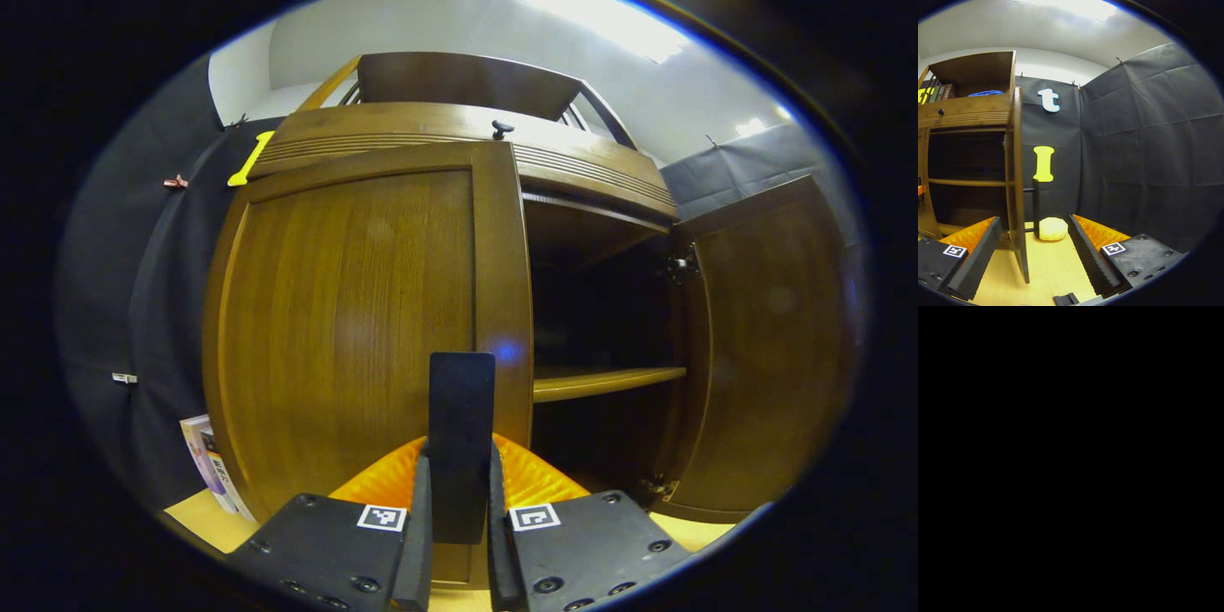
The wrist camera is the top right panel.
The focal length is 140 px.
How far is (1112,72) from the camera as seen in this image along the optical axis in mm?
882

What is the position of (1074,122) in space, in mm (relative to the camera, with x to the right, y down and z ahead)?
(39, -318, 1227)

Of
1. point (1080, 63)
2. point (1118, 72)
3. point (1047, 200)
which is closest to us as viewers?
point (1118, 72)

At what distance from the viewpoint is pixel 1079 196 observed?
1.192 meters

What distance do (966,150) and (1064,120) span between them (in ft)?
2.800

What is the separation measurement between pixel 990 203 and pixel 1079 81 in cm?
163.1

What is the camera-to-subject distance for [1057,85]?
1.232 metres

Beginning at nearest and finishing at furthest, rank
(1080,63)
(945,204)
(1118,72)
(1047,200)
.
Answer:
(945,204) < (1118,72) < (1047,200) < (1080,63)

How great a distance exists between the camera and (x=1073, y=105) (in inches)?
49.57

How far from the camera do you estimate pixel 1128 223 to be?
2.388 feet

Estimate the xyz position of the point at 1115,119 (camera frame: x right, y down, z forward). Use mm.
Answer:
(328, -264, 922)

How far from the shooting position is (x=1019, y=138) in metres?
0.182

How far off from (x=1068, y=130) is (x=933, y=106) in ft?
3.359

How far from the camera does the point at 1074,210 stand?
3.827 ft

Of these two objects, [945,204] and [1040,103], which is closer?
[945,204]

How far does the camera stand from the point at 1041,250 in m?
0.467

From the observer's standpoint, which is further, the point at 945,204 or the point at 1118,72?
the point at 1118,72

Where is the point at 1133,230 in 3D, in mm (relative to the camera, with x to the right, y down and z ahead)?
(447, 530, 677)

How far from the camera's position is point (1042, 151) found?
1058 millimetres

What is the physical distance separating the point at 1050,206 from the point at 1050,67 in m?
1.752

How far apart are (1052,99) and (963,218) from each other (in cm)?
123.5

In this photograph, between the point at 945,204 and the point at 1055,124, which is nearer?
the point at 945,204

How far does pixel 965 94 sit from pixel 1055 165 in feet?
3.118
